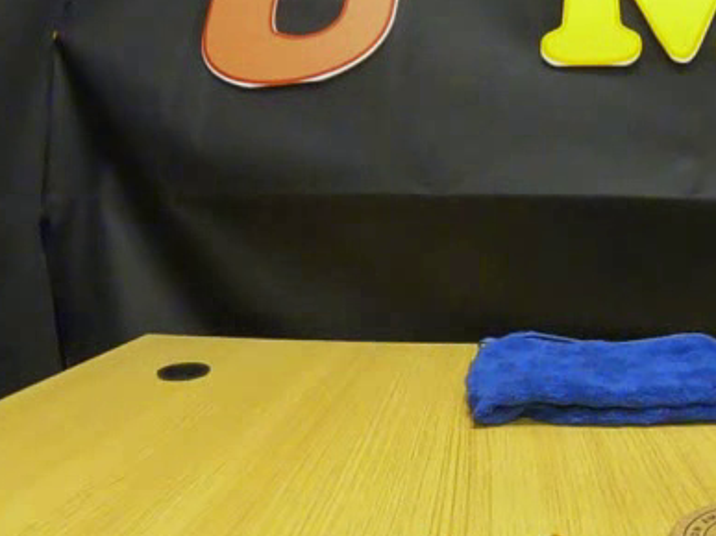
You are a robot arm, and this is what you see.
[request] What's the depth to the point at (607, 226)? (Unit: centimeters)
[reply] 57.7 centimeters.
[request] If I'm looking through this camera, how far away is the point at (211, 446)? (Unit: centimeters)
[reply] 39.5 centimeters.
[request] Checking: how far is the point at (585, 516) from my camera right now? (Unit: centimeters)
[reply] 26.4 centimeters.
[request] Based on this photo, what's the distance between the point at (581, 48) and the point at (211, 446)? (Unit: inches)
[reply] 22.3 inches.
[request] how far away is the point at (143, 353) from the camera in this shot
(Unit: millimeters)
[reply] 664 millimeters.
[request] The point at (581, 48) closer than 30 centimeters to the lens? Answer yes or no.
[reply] No.
